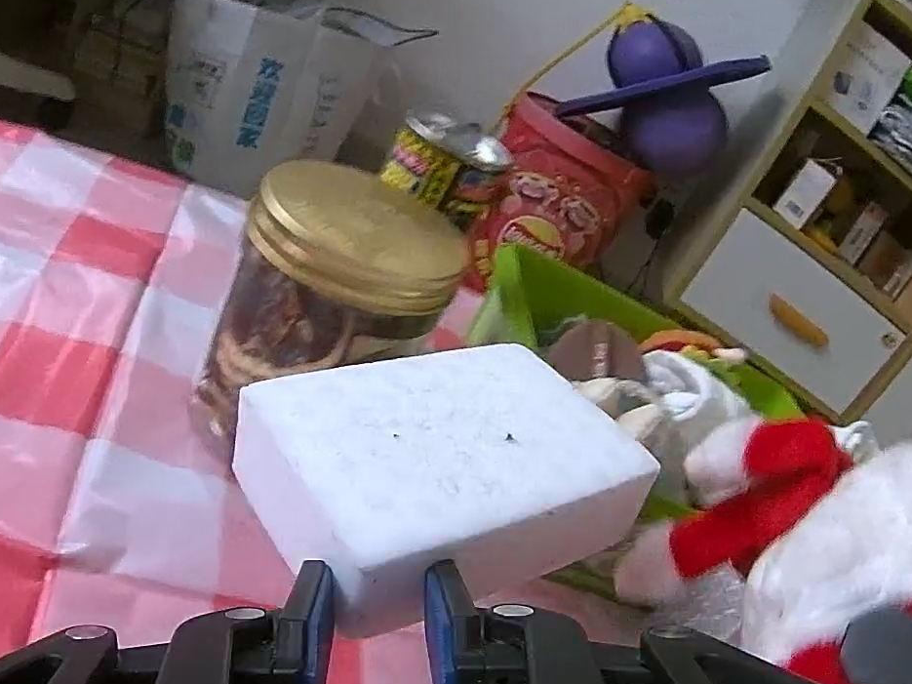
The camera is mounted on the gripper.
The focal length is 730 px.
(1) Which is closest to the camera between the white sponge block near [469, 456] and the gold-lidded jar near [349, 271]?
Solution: white sponge block
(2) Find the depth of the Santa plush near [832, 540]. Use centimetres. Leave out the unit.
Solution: 14.4
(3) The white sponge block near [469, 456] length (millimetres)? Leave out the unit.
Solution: 88
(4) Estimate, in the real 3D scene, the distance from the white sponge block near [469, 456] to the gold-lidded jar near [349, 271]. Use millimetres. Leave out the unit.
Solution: 94
